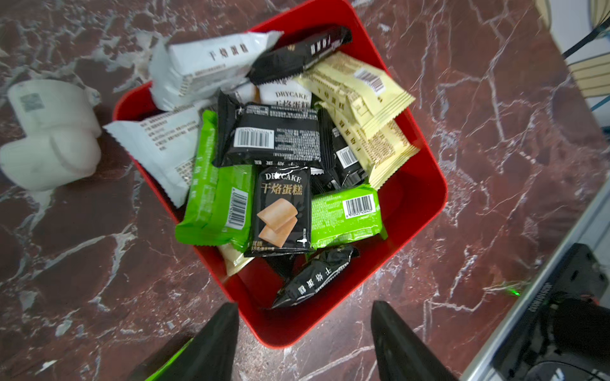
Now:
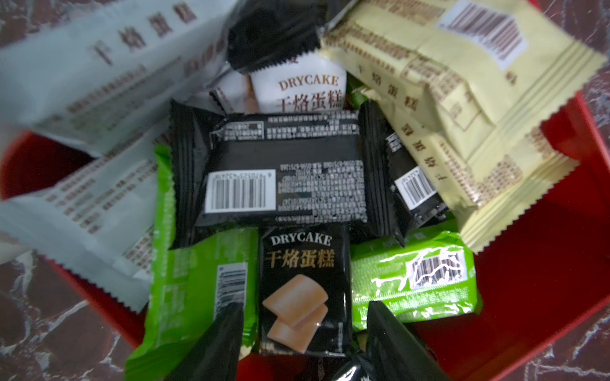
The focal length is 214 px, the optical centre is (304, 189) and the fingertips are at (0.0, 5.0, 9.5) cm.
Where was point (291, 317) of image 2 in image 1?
[274, 224]
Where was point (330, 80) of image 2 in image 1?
[303, 96]
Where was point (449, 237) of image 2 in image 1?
[365, 187]
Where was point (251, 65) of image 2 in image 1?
[262, 80]
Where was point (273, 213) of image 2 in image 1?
[272, 150]
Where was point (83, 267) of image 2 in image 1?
[152, 170]
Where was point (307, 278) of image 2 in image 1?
[285, 200]
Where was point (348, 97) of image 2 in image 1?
[312, 106]
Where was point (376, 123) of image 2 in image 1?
[326, 120]
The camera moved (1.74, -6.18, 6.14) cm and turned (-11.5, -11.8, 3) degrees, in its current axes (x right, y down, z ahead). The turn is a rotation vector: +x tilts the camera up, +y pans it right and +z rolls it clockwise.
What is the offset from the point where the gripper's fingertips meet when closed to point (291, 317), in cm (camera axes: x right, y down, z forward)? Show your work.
In image 1: (274, 224)
Lens distortion: small
With the camera's turn undone = (274, 224) rotated by (11.5, 11.8, -3) degrees = (319, 181)
Shift in y = 181 - 317 = -136 px
Pixels from centre = 181 - 189 = -8 px
Depth = (focal length * move down - pixels from centre * move ahead) / shift = (214 * (-6.18) - (-8) * 6.14) / (-136) = (-1322.52 - (-49.12)) / (-136) = -1273.4 / (-136) = 9.4 cm
Right of the camera: about -0.6 cm
Down from the camera: about 5.2 cm
Offset = (right, down, depth) - fingertips = (-0.6, 5.2, 9.4) - (0.0, 5.0, 9.5) = (-0.6, 0.2, -0.1) cm
If I closed now, would that point be between the fingertips? yes
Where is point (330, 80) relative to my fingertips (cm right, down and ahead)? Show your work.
In image 1: (303, 96)
Lens distortion: small, but non-square pixels can throw off triangulation
Depth by eye: about 9.6 cm
Right of the camera: about 1.2 cm
Down from the camera: about -4.6 cm
Offset = (right, down, depth) - fingertips = (1.2, -4.6, 9.6) - (0.0, 5.0, 9.5) = (1.2, -9.6, 0.1) cm
If I closed now, would that point be between the fingertips? no
